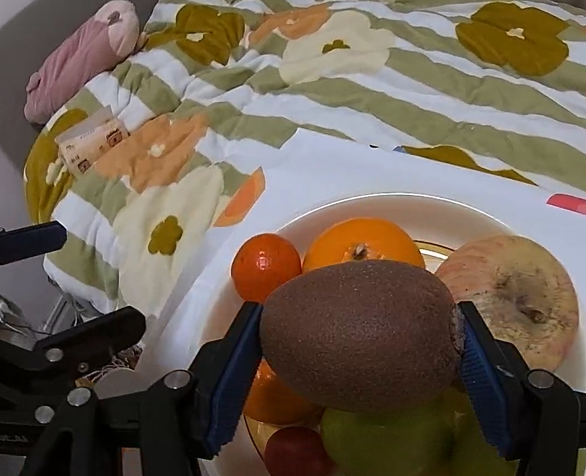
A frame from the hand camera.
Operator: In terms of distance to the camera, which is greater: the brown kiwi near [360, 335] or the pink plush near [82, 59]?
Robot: pink plush
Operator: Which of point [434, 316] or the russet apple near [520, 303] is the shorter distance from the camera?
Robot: point [434, 316]
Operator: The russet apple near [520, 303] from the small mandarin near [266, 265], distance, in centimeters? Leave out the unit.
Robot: 11.4
